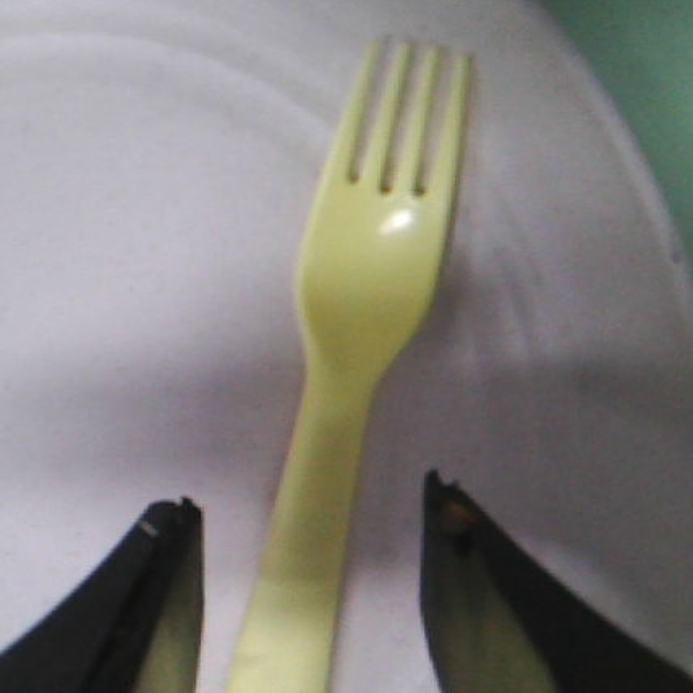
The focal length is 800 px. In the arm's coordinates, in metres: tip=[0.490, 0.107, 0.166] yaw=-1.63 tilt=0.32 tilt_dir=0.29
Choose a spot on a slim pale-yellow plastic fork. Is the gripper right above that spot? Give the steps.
Slim pale-yellow plastic fork: pixel (386, 198)
Where the gripper would land: (330, 500)
Gap right in the image ~ 0.012 m
Gap up in the image ~ 0.055 m
Image right, in the arm's axes = (cos(yaw), sin(yaw)) = (cos(-1.63), sin(-1.63)) = (-0.059, -0.998)
Image up, in the arm's axes = (-sin(yaw), cos(yaw)) = (0.998, -0.059)
Move = gap right * image right + gap up * image up = 0.012 * (-0.059, -0.998) + 0.055 * (0.998, -0.059) = (0.054, -0.015) m
Goal = tip + move = (0.490, 0.107) + (0.054, -0.015) = (0.544, 0.092) m
Distance to move = sqrt(0.054**2 + (-0.015)**2) = 0.056 m
Lined up (within 0.02 m)? 0.056 >= 0.02, so no
